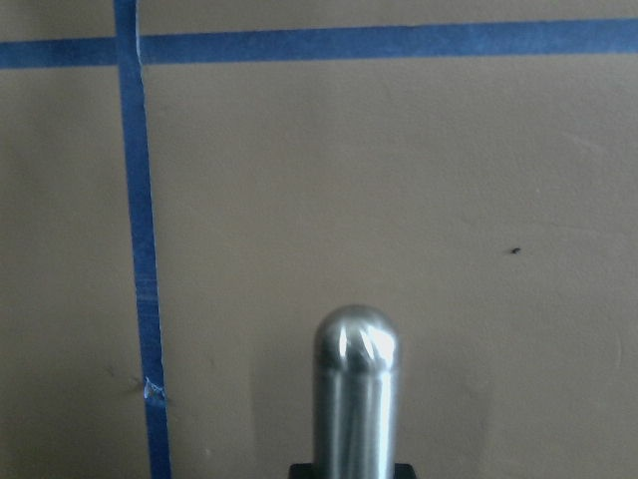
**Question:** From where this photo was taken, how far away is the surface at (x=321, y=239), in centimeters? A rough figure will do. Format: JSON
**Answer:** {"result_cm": 17}

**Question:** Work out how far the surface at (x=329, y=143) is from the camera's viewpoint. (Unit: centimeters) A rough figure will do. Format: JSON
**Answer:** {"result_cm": 16}

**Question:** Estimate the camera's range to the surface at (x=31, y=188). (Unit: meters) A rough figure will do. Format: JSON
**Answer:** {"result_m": 0.18}

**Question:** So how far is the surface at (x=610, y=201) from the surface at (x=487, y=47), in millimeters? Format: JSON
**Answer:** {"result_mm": 62}

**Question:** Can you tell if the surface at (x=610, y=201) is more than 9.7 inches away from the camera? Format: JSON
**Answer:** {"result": false}

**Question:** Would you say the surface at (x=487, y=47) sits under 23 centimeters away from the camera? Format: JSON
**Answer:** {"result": true}

